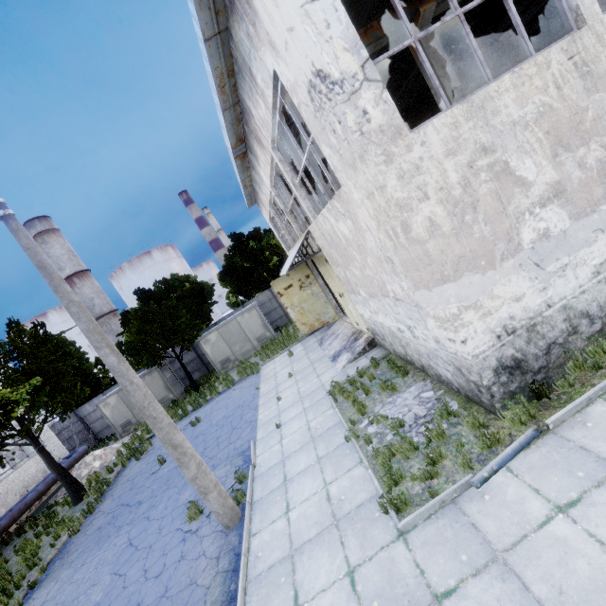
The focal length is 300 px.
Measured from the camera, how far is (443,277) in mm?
5336

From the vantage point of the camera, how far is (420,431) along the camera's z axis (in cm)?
665

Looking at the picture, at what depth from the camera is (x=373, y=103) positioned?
16.3 feet

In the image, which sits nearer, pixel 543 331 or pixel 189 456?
pixel 543 331

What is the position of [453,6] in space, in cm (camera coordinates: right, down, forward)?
(256, -506, 516)

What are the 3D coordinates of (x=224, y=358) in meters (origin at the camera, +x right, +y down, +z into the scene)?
(-6.23, 4.42, 24.16)

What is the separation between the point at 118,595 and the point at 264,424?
5.68m

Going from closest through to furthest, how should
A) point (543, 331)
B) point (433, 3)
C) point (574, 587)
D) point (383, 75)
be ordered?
point (574, 587), point (543, 331), point (433, 3), point (383, 75)

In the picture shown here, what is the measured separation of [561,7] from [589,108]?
1.87m

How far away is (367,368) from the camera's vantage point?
10.8 meters

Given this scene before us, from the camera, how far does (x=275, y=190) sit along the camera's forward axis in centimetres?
1373

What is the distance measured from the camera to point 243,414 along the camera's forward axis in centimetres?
1369

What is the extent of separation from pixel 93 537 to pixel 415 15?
1919 cm

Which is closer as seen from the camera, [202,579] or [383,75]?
[202,579]

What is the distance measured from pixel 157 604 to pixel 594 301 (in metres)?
10.8

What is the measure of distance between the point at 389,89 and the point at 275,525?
69.1ft

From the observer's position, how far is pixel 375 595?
432 centimetres

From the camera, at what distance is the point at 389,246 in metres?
5.85

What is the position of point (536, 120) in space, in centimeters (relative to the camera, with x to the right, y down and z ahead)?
(409, -319, 530)

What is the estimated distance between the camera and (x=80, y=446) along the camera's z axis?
24984mm

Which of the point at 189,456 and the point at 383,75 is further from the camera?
the point at 383,75

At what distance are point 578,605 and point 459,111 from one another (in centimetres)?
672

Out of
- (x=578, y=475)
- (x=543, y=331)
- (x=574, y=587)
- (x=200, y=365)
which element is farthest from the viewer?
(x=200, y=365)
